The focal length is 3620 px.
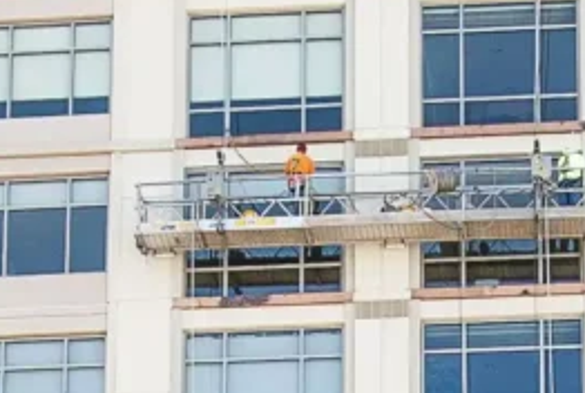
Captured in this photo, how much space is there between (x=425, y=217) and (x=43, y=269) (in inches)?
247

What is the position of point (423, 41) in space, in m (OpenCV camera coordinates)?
(2.07, -2.46, 57.29)

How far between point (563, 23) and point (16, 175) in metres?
9.00

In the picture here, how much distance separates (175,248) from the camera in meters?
56.6

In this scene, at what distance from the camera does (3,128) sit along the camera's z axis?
190ft

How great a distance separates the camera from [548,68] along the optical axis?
56.9 m

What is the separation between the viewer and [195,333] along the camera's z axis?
56530 millimetres

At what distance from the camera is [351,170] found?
56.8 metres

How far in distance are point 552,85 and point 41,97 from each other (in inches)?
324

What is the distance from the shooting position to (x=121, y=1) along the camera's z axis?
191ft

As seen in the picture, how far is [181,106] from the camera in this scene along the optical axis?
5757cm

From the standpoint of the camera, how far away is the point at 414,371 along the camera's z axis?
183 feet

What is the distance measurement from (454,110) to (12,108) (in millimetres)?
7143

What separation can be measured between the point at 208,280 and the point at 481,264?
430 cm

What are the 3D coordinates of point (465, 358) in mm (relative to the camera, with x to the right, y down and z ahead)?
(2668, 2497, 55811)

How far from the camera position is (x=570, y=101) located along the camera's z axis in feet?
186

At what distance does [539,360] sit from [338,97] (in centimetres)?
540

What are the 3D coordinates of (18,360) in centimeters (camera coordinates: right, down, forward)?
(-427, 256, 5682)
